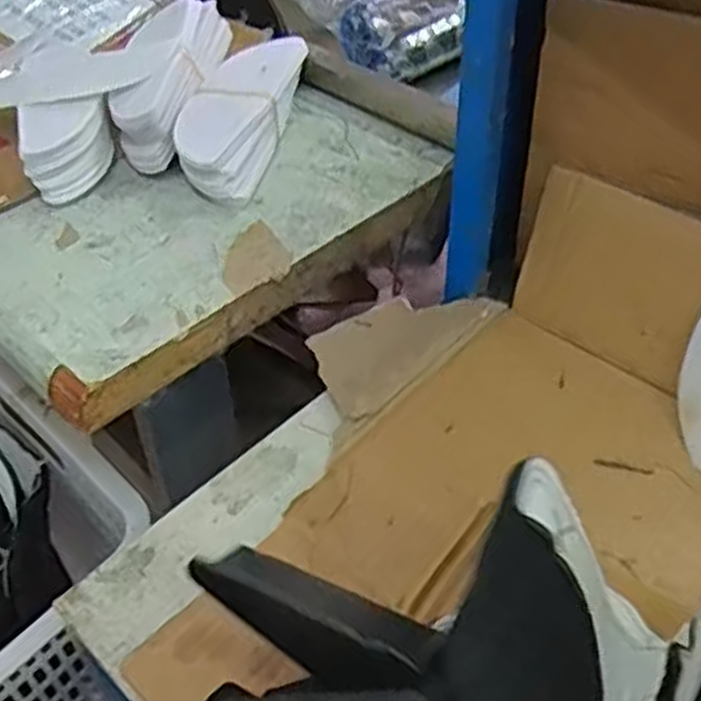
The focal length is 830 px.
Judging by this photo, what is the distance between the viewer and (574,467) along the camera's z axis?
1.863ft

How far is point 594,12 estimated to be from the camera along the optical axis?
51.5cm

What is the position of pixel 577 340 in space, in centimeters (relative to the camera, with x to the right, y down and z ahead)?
(17.5, -0.8, 64.4)

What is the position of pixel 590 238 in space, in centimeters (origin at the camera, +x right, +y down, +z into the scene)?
(17.6, -8.2, 60.9)

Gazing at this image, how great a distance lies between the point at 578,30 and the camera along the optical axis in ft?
1.734

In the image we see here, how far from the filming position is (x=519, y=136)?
23.48 inches

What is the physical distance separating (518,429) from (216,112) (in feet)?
1.308

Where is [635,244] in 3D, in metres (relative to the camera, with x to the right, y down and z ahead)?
(0.202, -0.075, 0.591)

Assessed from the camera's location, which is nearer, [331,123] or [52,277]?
[52,277]

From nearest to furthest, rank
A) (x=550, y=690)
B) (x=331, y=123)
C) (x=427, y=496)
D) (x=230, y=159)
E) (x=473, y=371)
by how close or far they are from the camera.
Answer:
(x=550, y=690) → (x=427, y=496) → (x=473, y=371) → (x=230, y=159) → (x=331, y=123)

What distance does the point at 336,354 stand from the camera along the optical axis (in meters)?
0.625

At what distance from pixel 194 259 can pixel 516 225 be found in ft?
0.841

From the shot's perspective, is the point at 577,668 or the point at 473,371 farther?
the point at 473,371

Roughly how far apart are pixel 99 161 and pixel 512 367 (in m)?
0.404

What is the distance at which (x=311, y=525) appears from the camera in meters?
0.539

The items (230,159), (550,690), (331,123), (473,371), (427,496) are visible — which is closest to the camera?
(550,690)

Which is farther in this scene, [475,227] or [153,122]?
[153,122]

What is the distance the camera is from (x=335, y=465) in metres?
0.571

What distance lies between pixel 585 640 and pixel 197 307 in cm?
37.0

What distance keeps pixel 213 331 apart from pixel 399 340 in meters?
0.141

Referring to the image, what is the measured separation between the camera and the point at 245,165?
71.2cm

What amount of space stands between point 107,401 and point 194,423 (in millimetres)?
373

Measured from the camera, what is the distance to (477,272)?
66.3cm
